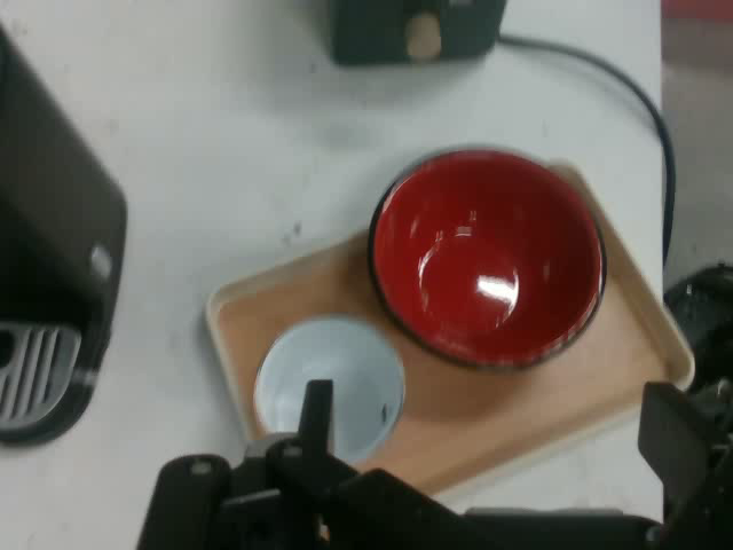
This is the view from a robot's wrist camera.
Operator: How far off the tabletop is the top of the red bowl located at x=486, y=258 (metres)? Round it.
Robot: 0.06 meters
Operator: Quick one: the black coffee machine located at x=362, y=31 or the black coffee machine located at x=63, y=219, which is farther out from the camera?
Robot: the black coffee machine located at x=362, y=31
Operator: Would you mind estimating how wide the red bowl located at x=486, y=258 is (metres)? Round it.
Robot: 0.15 meters
